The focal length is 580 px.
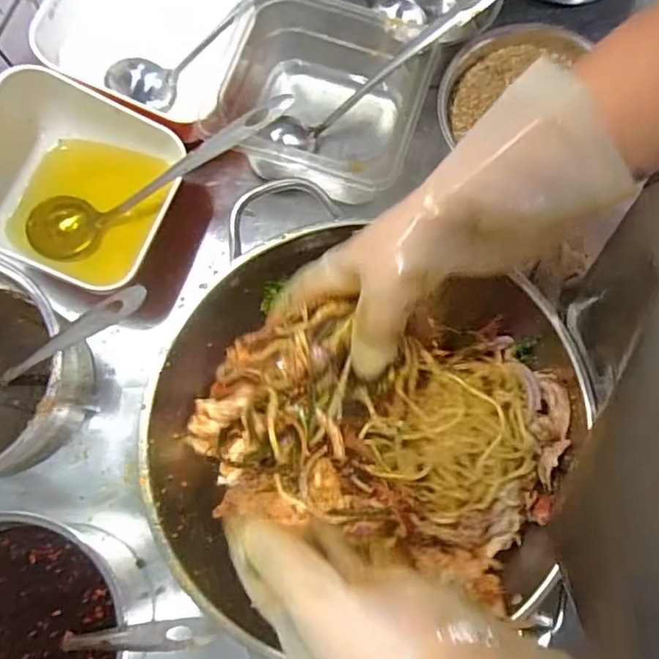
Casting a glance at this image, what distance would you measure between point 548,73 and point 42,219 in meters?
0.431

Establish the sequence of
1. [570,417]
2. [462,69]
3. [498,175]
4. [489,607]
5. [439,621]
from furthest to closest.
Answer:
[462,69], [570,417], [489,607], [498,175], [439,621]

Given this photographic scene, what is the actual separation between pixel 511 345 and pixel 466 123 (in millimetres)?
196

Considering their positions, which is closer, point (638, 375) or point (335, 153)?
point (638, 375)

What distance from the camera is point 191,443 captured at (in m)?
0.473

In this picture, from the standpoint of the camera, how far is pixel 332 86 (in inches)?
22.88

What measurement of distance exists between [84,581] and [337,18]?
0.504 metres

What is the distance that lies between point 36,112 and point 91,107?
58 mm

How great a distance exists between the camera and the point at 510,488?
1.390 feet

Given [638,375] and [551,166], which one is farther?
[551,166]

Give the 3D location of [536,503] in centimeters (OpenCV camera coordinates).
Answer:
(16.1, 13.5, 43.0)

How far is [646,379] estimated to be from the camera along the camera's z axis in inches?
9.81

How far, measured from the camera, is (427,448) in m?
0.415

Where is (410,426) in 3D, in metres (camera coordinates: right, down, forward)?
(0.062, 0.073, 0.422)

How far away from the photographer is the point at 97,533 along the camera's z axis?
50.6cm

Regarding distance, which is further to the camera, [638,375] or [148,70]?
[148,70]

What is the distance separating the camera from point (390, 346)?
1.287 ft

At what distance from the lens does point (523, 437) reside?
42.5 cm

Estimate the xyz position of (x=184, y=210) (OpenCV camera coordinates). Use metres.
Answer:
(-0.133, -0.111, 0.563)

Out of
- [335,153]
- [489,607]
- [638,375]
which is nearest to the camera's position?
[638,375]

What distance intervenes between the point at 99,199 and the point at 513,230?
374mm

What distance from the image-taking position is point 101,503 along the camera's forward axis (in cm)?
51.8
